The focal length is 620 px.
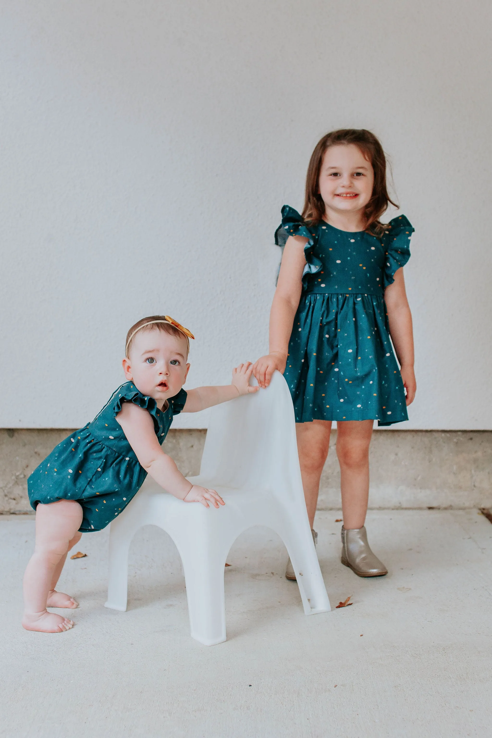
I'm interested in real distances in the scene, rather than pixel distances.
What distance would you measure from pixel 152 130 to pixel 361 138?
73cm

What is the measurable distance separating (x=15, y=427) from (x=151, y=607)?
92 centimetres

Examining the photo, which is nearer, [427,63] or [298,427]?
[298,427]

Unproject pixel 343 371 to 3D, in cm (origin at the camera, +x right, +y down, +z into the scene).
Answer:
(23, 1, 147)

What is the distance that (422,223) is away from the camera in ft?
6.39

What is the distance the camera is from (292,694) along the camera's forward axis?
102cm

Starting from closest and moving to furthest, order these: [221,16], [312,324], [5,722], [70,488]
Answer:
[5,722] → [70,488] → [312,324] → [221,16]

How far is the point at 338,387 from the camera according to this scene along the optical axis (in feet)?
4.85

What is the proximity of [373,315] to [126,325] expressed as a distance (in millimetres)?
841

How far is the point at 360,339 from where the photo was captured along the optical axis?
147cm

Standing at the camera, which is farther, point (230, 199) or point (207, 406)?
point (230, 199)

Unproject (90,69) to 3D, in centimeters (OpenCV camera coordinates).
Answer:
(-47, -91, 187)

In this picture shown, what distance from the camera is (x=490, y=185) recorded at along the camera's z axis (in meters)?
1.94

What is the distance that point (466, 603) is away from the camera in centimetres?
136

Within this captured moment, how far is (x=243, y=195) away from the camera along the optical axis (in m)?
1.93

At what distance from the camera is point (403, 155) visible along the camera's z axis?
6.30 ft

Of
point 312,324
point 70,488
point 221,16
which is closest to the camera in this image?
point 70,488

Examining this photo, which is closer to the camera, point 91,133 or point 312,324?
point 312,324

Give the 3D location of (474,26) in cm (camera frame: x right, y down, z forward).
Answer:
(69, -104, 187)

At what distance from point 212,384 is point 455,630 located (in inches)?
41.6

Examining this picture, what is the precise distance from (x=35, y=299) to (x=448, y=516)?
150cm

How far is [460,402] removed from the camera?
2029mm

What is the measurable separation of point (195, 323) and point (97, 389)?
1.26 ft
